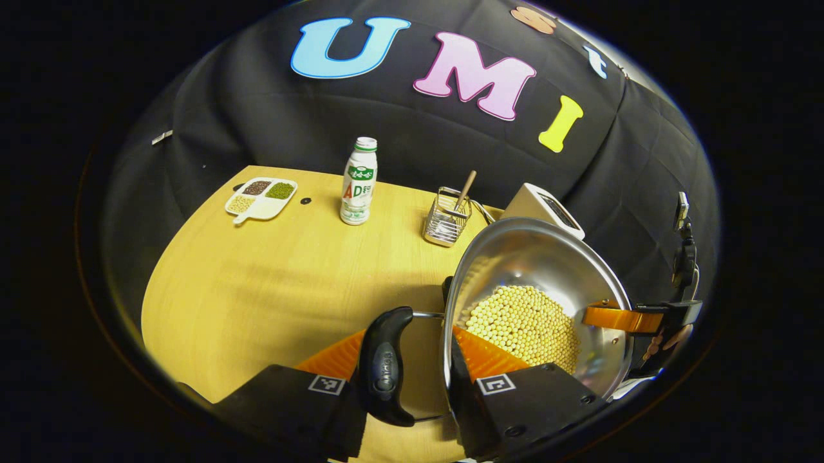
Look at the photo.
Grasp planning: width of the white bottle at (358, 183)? 6.0 cm
